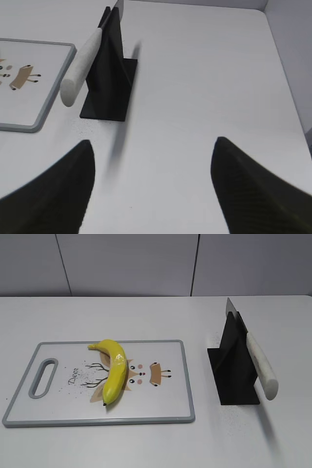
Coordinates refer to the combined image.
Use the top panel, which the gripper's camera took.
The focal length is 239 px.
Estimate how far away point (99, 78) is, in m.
0.35
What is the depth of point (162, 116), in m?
0.43
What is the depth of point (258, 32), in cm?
58.9
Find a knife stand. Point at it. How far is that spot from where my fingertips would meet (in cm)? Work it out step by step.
Where the fingertips would meet: pixel (154, 158), depth ~ 12.1 cm
Knife stand: pixel (109, 74), depth ~ 40.0 cm
Ahead = object depth - fingertip depth = 40.0 - 12.1 = 27.9 cm
Right of the fingertips ~ -7.7 cm
Down from the fingertips ~ -8.2 cm
Distance = sqrt(ahead**2 + right**2 + down**2) = sqrt(27.9**2 + (-7.7)**2 + (-8.2)**2) = 30.1 cm
